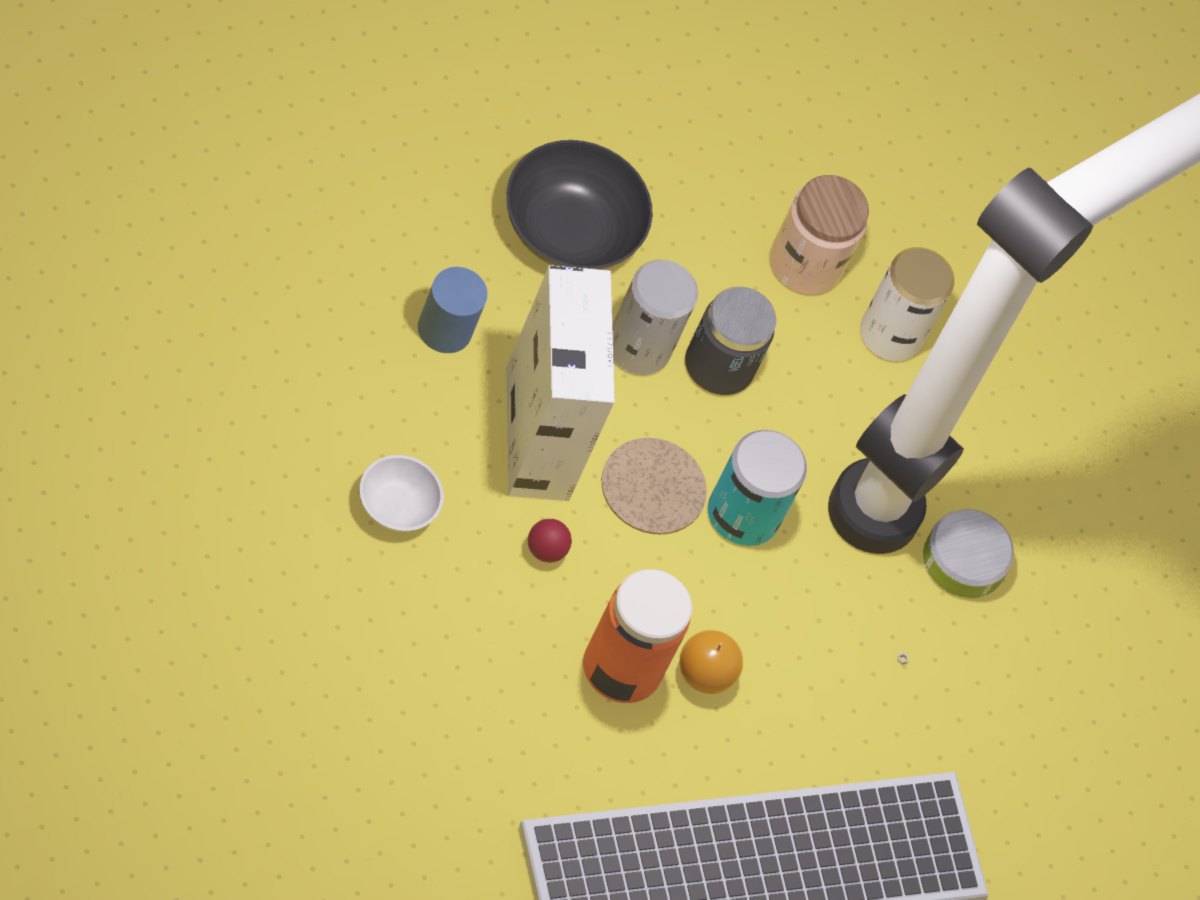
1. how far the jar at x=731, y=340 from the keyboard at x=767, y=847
1.7 feet
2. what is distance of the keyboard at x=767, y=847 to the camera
16.7 feet
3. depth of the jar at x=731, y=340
17.2 feet
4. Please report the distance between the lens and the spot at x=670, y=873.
16.6 feet
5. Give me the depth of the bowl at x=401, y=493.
17.1 feet
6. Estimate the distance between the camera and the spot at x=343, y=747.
16.6 feet
